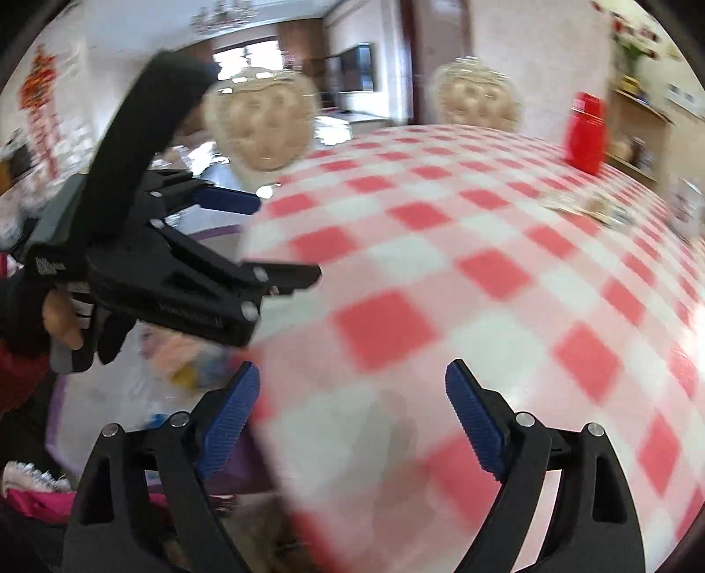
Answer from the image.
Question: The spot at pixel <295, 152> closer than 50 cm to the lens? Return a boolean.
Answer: false

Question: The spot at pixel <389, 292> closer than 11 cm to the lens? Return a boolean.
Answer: false

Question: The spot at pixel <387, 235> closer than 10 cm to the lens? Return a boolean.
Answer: false

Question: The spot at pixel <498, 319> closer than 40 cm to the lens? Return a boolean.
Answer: true

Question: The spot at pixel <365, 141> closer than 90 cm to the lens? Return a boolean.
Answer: true

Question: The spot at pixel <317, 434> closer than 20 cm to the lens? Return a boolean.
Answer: true

